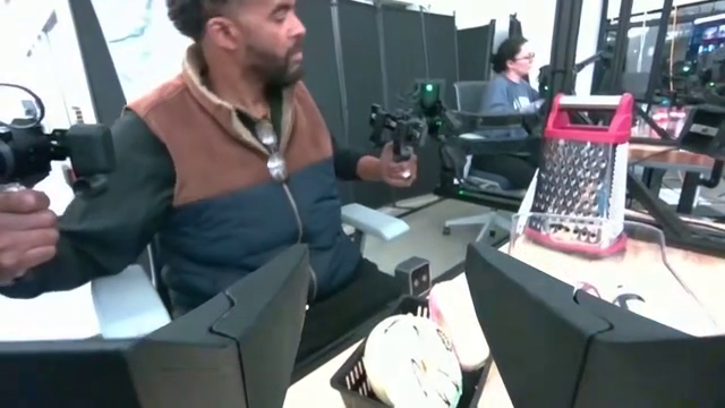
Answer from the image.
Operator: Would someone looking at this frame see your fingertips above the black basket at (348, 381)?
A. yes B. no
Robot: A. yes
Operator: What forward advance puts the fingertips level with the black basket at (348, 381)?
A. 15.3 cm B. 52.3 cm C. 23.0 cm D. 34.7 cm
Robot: A. 15.3 cm
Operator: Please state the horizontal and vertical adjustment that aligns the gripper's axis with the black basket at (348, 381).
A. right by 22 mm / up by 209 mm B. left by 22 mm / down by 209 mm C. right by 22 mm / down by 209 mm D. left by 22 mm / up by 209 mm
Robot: B. left by 22 mm / down by 209 mm
